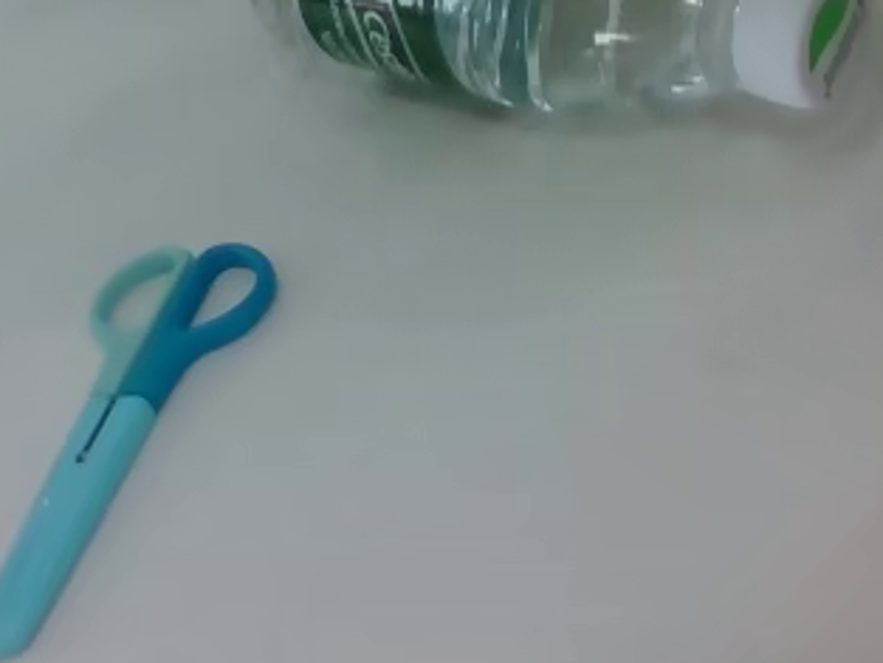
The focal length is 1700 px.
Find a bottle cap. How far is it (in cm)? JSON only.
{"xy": [796, 23], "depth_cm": 37.4}
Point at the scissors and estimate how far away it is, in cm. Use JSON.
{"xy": [150, 359], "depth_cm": 42.2}
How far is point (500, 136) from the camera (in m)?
0.453
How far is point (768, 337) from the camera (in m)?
0.361
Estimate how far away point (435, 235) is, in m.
0.430
